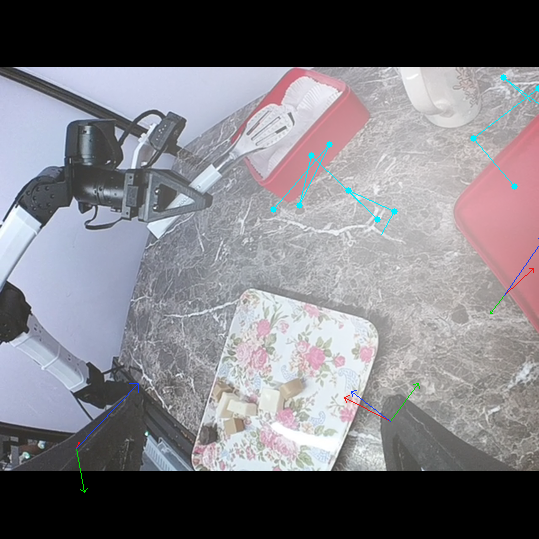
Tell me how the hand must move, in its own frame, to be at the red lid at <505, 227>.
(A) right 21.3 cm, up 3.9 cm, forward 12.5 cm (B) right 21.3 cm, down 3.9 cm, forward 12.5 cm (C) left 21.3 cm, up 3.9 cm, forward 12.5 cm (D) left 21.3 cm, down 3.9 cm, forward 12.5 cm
(A)
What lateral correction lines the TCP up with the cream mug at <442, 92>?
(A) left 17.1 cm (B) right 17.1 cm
(B)
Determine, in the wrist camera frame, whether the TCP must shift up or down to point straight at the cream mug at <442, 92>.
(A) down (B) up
(B)
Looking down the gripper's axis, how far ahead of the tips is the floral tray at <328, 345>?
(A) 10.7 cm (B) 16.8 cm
(B)
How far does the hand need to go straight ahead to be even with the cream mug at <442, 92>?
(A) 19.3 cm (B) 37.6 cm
(A)
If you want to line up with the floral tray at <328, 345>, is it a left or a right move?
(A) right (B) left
(A)
